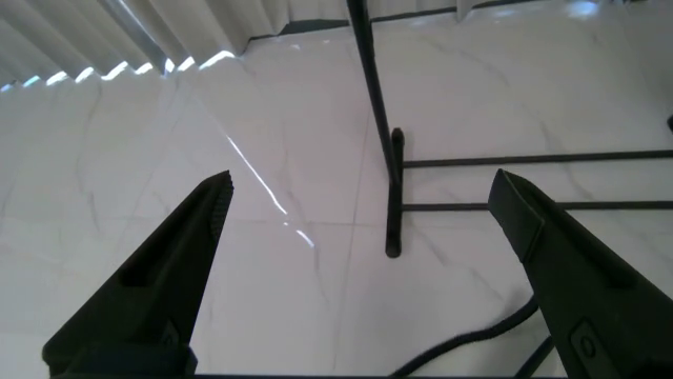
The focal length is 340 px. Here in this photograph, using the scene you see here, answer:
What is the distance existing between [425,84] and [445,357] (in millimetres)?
838

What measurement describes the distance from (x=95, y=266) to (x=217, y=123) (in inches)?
25.20

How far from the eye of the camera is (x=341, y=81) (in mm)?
1263

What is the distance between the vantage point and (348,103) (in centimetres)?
119.9

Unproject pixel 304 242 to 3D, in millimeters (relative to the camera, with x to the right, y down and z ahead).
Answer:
(-82, 143, 965)

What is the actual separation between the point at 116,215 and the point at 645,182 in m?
1.574

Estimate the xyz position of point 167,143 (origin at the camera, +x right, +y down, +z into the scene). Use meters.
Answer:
(-0.644, -0.188, 1.323)

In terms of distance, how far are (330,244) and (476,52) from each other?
83.9 centimetres

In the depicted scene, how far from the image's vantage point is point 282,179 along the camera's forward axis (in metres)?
1.101

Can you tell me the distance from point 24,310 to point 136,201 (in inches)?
18.35

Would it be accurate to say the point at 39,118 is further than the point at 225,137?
Yes

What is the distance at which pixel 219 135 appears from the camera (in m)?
1.279

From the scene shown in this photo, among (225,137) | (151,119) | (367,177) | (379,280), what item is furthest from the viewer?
(151,119)

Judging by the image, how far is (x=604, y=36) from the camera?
107.2 centimetres

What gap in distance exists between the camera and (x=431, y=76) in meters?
1.167

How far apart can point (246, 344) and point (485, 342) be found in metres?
0.565

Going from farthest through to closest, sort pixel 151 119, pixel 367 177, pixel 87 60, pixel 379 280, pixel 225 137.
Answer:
pixel 87 60 > pixel 151 119 > pixel 225 137 > pixel 367 177 > pixel 379 280

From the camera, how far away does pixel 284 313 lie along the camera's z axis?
2.876 feet

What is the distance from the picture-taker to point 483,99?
1064 mm

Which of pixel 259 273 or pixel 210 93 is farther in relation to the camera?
pixel 210 93

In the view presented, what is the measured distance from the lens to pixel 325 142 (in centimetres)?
113.5

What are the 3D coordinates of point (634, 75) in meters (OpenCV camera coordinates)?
(0.872, -0.338, 0.975)

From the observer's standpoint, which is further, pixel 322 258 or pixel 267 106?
pixel 267 106
